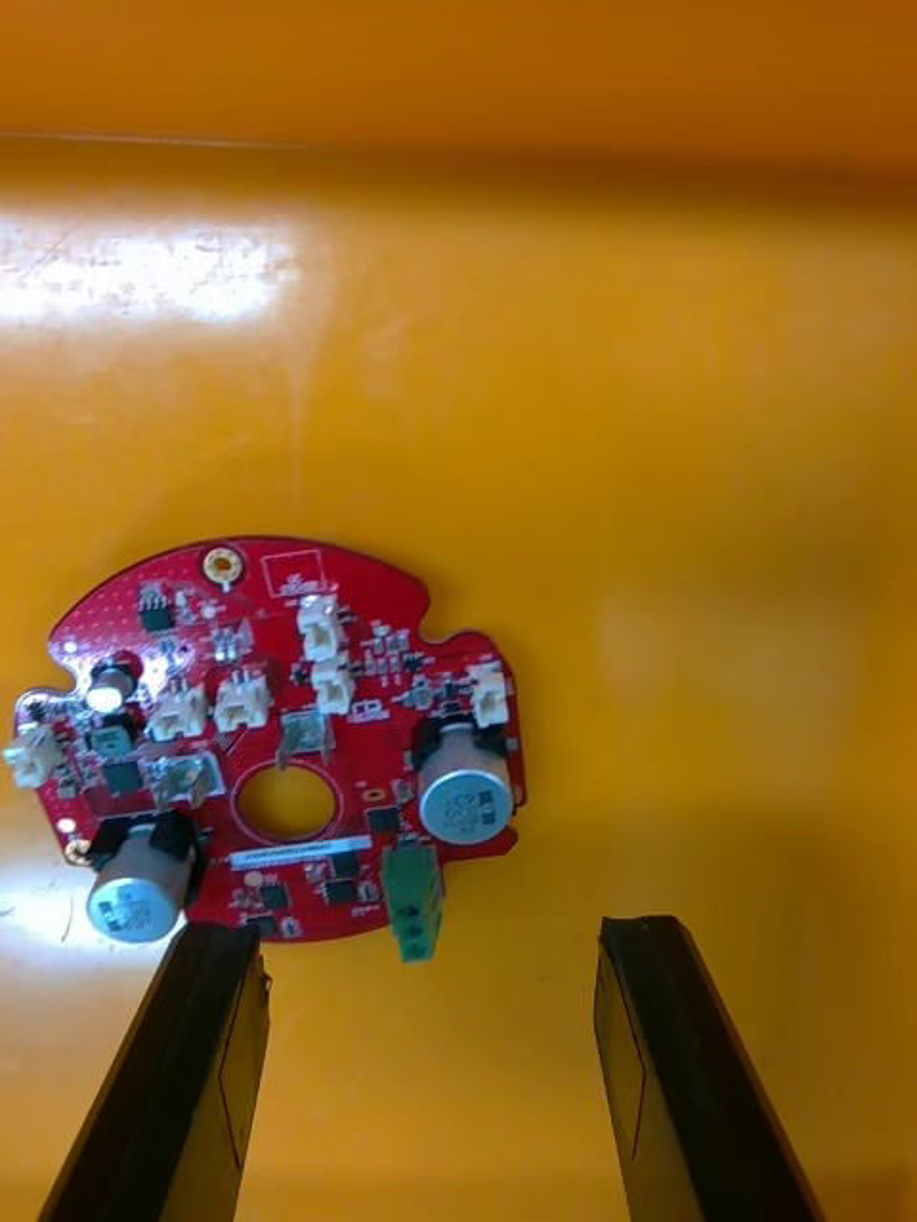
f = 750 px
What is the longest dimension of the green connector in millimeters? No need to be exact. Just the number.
21
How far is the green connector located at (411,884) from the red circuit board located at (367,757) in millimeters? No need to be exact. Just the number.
27
